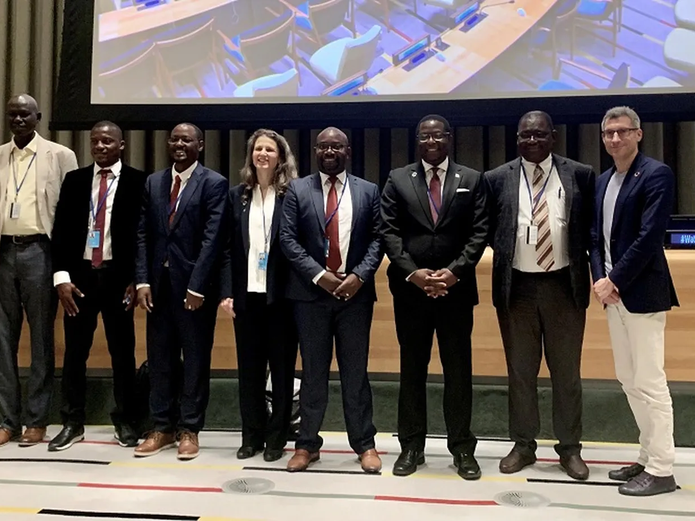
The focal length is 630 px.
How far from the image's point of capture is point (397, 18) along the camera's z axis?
15.0 feet

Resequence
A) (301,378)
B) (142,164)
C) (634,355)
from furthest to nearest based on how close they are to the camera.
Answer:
(142,164)
(301,378)
(634,355)

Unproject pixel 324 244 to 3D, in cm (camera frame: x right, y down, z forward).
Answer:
(-11, -7, 285)

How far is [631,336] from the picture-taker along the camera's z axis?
8.60ft

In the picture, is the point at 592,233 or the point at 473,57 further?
the point at 473,57

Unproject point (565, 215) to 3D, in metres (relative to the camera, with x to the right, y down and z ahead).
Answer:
(0.96, -0.20, 2.78)

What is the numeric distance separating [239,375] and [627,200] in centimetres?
190

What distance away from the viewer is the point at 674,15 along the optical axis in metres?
4.31

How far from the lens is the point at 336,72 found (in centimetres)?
462

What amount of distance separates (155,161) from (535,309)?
152 inches

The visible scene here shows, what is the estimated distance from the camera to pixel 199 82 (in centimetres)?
473

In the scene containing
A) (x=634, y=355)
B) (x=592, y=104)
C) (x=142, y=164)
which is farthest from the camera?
(x=142, y=164)

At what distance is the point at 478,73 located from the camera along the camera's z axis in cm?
447

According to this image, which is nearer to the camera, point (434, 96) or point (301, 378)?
point (301, 378)

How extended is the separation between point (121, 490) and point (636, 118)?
103 inches

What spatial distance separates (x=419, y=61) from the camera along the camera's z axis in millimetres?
4530

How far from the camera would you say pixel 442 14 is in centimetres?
453

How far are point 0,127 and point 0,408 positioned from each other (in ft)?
11.7

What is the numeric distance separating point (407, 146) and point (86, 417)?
3.17 metres

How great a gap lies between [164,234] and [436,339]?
1.59 metres

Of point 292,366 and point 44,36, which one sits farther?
point 44,36

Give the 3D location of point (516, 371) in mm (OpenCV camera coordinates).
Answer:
(759, 501, 2840)

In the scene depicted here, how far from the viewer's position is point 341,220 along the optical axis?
288 cm
